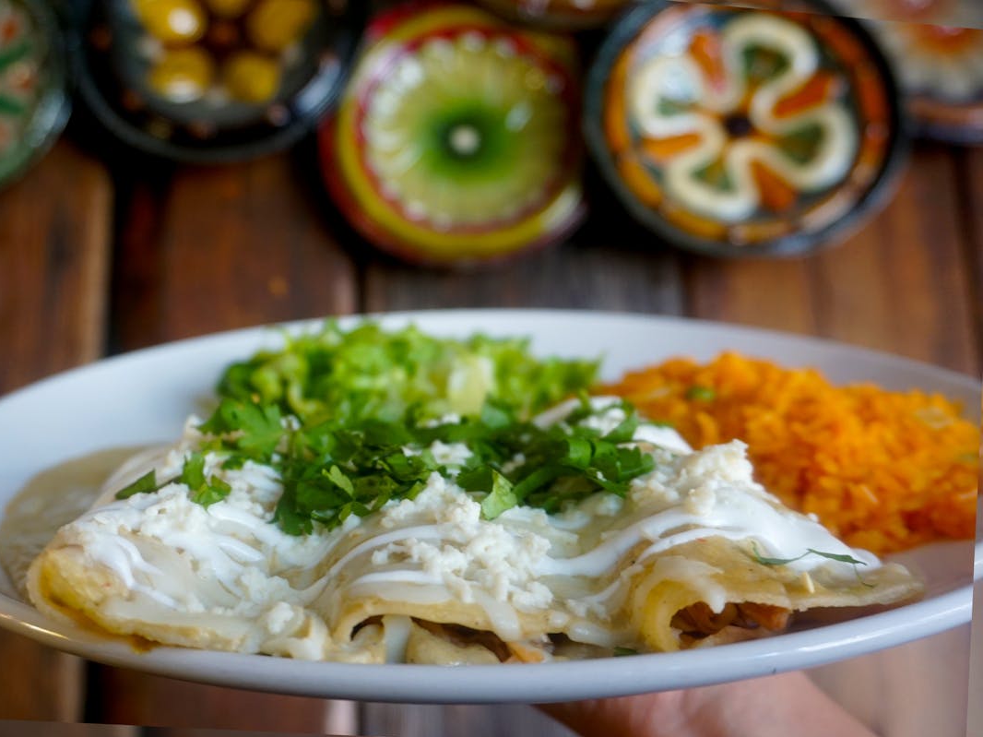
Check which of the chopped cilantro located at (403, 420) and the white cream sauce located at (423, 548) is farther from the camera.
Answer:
the chopped cilantro
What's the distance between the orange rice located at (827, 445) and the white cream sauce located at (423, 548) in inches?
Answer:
5.1 inches
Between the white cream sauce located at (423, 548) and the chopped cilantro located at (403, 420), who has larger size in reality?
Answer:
the white cream sauce
